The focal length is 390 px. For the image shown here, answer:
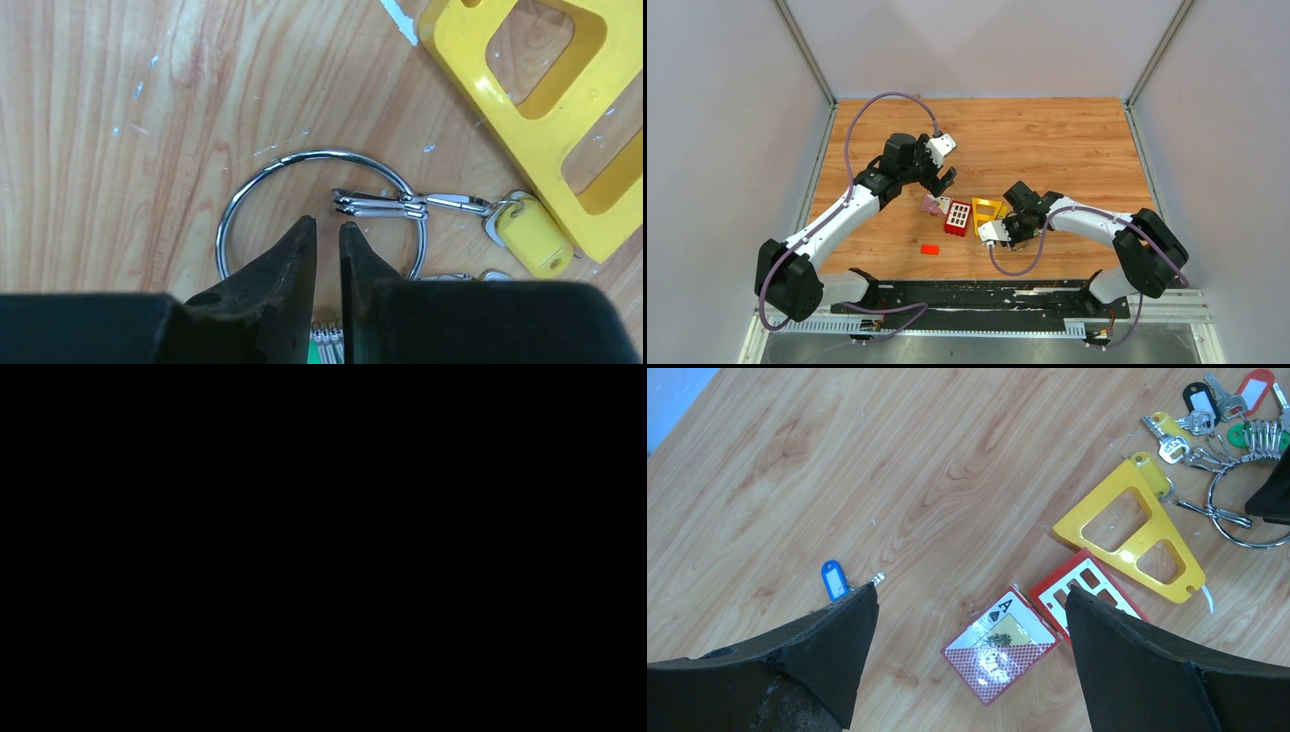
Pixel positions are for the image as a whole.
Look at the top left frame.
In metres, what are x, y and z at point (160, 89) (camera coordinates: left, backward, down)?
(0.052, -0.130, -0.030)

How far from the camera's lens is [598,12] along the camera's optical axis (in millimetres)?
115

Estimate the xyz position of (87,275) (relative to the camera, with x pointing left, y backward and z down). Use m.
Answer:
(0.092, -0.158, 0.037)

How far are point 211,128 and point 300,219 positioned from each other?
0.05 metres

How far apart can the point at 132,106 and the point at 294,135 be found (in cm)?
5.4

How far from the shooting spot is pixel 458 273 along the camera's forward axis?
0.574 ft

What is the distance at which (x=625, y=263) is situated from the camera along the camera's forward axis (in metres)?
0.18

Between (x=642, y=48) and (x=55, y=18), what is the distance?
0.18 meters

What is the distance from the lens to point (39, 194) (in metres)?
0.14

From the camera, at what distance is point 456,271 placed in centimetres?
17.4

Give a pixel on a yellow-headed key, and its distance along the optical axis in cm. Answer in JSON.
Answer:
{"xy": [529, 233], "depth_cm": 16.4}

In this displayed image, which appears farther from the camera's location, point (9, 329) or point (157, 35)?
point (157, 35)

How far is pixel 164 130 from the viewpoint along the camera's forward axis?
0.14 meters

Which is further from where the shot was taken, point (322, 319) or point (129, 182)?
point (322, 319)

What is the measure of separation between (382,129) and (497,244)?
7.8 cm

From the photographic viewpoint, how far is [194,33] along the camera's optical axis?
12.3cm

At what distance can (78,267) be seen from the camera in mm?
156

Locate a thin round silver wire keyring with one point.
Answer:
(320, 154)

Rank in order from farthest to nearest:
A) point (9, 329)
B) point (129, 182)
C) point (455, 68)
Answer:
point (129, 182) → point (455, 68) → point (9, 329)
